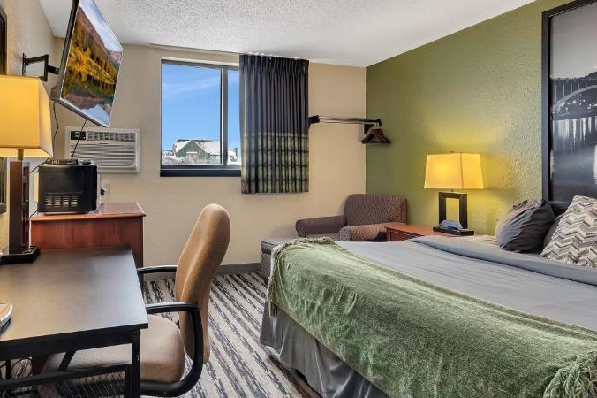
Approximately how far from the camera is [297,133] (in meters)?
4.86

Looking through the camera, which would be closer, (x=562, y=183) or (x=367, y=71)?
(x=562, y=183)

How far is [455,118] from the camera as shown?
4110mm

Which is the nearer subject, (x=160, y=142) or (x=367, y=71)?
(x=160, y=142)

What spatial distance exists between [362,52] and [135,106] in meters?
2.48

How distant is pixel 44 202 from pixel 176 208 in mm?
2124

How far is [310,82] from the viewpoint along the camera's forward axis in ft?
16.4

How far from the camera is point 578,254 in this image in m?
2.53

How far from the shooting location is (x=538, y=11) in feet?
11.0

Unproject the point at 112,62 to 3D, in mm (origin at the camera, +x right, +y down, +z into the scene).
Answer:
(-1363, -1000, 2951)

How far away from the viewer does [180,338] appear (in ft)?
5.68

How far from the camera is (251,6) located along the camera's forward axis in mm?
3232

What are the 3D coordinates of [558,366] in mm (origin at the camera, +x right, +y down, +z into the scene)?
(673, 433, 1249)

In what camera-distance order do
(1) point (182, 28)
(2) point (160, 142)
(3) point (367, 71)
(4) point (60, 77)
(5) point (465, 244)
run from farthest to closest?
1. (3) point (367, 71)
2. (2) point (160, 142)
3. (1) point (182, 28)
4. (5) point (465, 244)
5. (4) point (60, 77)

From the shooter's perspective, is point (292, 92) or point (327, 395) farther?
point (292, 92)

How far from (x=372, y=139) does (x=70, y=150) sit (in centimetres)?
319

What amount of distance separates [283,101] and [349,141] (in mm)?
1020

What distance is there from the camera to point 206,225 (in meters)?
1.77

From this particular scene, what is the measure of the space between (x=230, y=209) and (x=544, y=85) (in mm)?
3048

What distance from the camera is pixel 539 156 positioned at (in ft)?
11.2

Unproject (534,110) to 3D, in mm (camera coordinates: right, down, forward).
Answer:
(1771, -687, 3437)

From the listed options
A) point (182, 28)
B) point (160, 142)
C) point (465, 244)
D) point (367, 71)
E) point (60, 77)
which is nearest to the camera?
point (60, 77)

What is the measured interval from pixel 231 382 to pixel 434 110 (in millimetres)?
3168
